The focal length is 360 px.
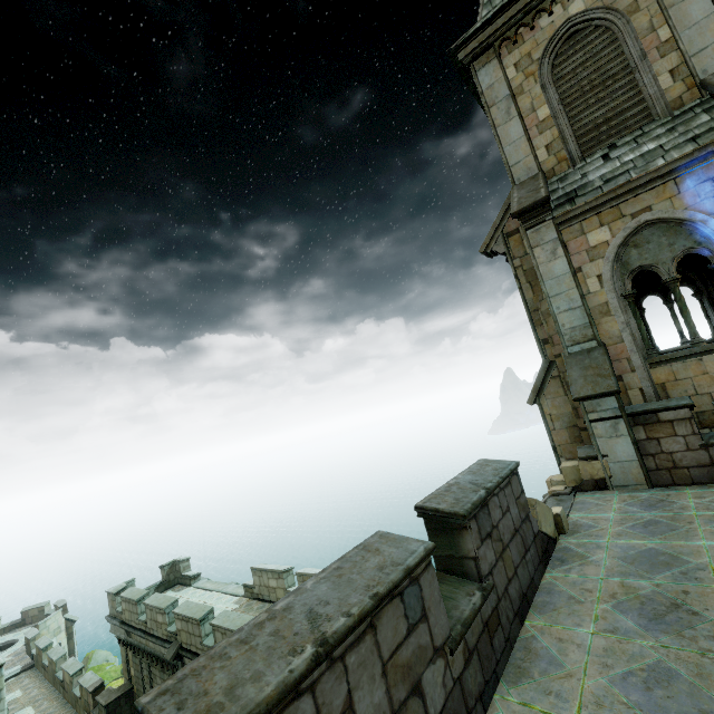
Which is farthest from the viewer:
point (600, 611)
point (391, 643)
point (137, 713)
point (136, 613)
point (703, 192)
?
point (136, 613)

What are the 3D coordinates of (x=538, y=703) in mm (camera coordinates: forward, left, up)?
(3342, -1697, -3243)

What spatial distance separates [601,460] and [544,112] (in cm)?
936

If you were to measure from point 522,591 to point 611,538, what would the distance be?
2483 millimetres

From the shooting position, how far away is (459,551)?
4234 mm

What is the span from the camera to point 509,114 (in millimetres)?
10523

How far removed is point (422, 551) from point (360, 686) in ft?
3.77

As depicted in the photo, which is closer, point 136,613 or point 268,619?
point 268,619

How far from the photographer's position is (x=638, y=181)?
7.97m

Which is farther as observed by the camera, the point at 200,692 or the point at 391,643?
the point at 391,643

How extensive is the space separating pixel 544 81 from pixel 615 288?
20.5ft

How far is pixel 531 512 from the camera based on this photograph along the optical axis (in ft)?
19.8

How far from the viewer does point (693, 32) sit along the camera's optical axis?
803 cm

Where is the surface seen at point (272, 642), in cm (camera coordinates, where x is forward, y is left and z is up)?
(234, 55, -187)

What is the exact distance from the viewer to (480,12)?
11453mm

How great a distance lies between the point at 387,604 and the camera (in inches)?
111

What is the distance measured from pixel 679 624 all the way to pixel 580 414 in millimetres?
6266

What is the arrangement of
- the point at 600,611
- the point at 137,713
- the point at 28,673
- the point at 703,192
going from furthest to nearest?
the point at 28,673 → the point at 703,192 → the point at 600,611 → the point at 137,713

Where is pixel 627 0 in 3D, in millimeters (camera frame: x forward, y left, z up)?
(8773, -6649, 8760)

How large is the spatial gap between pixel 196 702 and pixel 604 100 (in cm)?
1323

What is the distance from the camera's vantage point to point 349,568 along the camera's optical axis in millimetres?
3148

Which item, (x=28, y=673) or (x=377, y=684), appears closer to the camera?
(x=377, y=684)

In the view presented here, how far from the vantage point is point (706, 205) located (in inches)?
293
